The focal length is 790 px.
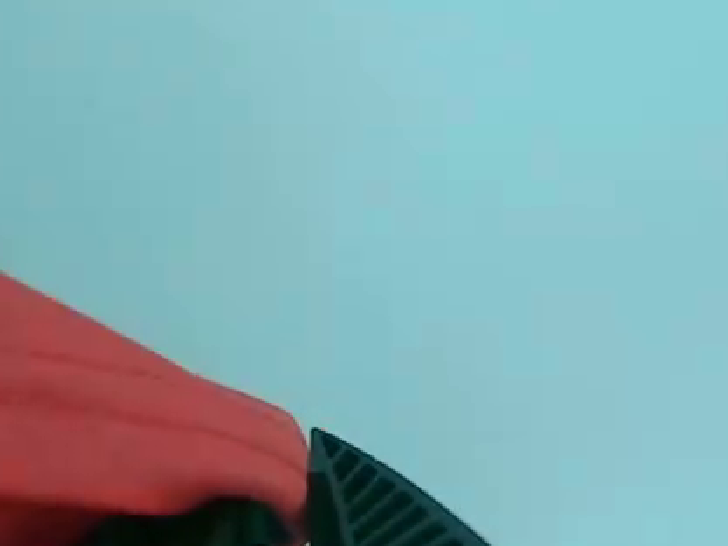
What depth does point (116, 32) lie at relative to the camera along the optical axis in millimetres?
411

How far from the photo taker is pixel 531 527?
21.20 inches

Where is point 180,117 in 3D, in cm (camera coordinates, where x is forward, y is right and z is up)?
(43.7, -10.2, 8.6)

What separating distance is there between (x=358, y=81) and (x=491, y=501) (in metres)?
0.295

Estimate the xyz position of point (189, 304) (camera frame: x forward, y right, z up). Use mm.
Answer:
(508, -113, -20)

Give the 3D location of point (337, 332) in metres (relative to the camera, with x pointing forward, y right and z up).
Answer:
(0.506, -0.017, -0.038)

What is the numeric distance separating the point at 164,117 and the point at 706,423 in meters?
0.380

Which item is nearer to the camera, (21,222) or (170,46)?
(170,46)

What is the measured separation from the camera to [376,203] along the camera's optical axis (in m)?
0.460

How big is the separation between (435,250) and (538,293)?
0.068m

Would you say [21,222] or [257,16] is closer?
[257,16]

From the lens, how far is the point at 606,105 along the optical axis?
0.426 metres

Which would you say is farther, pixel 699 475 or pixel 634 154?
pixel 699 475

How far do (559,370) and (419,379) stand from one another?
0.089 m

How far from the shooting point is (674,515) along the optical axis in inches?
20.75

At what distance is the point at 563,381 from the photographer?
500 millimetres

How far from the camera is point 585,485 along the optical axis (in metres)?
0.525

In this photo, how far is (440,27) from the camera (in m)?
0.409

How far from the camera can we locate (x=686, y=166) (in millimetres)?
441

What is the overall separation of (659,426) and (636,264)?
0.380 feet

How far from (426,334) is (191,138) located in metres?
0.187
